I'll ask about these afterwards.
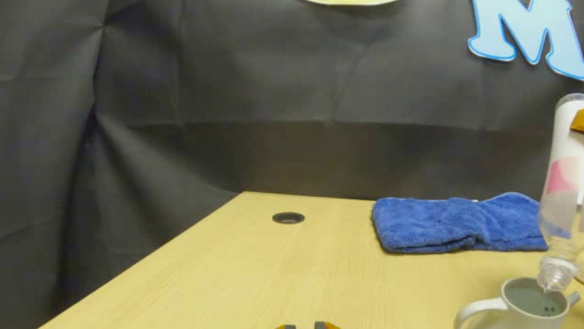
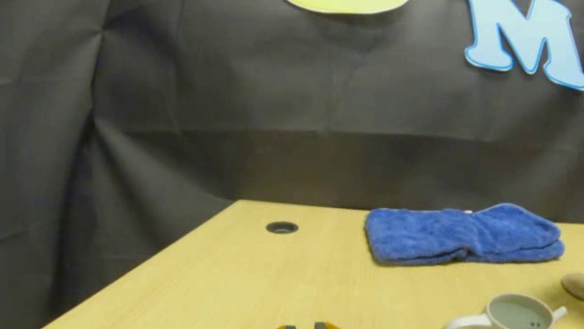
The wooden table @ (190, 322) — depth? 0.240 m
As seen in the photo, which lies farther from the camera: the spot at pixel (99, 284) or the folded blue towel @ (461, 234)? the spot at pixel (99, 284)
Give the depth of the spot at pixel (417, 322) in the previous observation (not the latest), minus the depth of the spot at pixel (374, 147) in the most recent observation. -0.395 m
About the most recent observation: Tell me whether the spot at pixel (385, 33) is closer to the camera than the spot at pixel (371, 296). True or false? false
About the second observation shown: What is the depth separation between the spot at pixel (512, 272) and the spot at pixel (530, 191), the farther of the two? 0.228 m
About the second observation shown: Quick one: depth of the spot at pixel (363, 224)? 0.572 m
